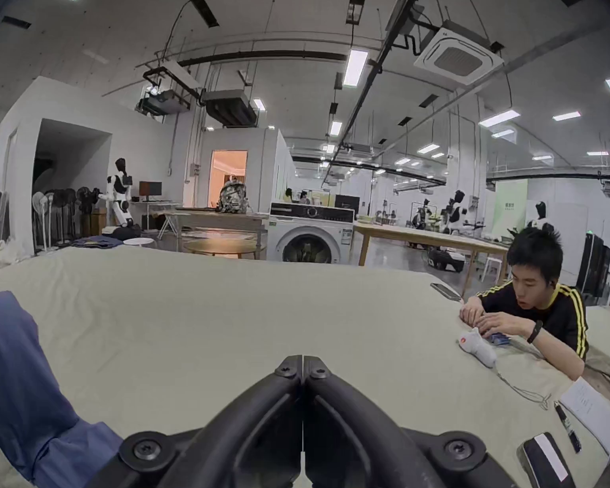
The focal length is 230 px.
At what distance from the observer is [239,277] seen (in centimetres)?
78.4

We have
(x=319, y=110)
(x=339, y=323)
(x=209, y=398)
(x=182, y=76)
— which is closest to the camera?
(x=209, y=398)

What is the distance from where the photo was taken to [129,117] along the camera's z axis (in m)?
3.752

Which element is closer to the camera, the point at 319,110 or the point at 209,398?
the point at 209,398

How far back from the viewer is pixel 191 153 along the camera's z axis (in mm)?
5634

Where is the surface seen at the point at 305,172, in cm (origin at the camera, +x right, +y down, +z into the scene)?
(1.2, -268.8, 820.7)

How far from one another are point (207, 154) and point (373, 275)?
268.78 inches

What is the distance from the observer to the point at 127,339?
0.330m

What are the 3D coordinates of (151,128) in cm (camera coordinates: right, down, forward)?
(-408.8, -318.8, 467.1)

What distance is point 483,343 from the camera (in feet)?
1.218

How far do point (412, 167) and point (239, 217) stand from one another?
830.1 centimetres

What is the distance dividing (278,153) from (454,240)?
6.099m

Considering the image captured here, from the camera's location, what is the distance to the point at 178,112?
508.6 cm

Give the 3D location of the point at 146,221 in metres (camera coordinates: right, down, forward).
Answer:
(-3.932, -0.628, 4.695)

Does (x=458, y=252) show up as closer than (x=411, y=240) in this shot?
No

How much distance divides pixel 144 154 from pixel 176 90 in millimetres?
1959

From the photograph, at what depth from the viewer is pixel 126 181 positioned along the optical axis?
2997 millimetres

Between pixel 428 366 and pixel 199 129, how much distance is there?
737.4cm

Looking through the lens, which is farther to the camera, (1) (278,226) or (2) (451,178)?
(2) (451,178)

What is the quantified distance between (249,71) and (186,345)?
787.4 cm

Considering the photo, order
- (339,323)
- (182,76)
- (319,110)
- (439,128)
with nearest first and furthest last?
(339,323), (182,76), (439,128), (319,110)

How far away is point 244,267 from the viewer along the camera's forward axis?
90.4 centimetres

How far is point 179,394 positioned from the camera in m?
0.246
